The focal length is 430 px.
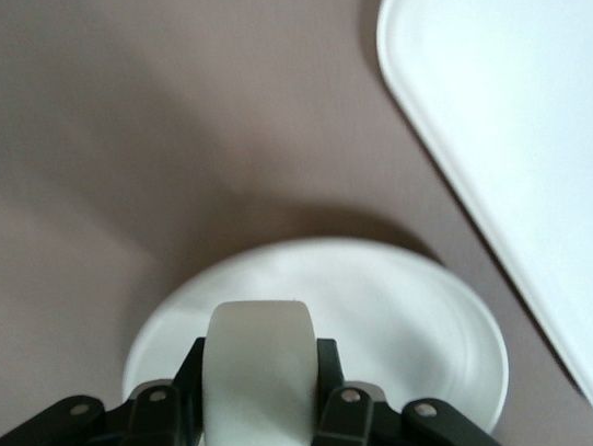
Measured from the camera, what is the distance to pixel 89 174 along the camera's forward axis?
7.49 inches

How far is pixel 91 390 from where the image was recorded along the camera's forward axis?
244mm

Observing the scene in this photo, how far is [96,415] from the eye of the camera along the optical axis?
107mm

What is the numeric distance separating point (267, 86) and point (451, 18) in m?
0.079

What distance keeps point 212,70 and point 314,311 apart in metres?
0.130

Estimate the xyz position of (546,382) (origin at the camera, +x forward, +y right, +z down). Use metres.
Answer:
(0.265, 0.156, 0.100)

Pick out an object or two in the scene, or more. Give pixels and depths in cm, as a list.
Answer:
- bun [260, 374]: 12.3 cm

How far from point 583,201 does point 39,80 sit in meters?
0.257

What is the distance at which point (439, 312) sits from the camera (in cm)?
23.2

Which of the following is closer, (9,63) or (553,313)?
(9,63)

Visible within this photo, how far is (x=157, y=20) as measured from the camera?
16.6 centimetres

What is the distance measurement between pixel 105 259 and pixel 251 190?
8.1cm

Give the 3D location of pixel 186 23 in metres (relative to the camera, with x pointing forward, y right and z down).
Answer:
(0.167, -0.044, -0.080)

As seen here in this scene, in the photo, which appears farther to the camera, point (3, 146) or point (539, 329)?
point (539, 329)

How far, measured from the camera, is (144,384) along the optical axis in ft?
0.419

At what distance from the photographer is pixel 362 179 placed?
200 millimetres

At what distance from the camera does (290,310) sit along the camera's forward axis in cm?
14.2

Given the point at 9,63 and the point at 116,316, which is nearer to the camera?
the point at 9,63
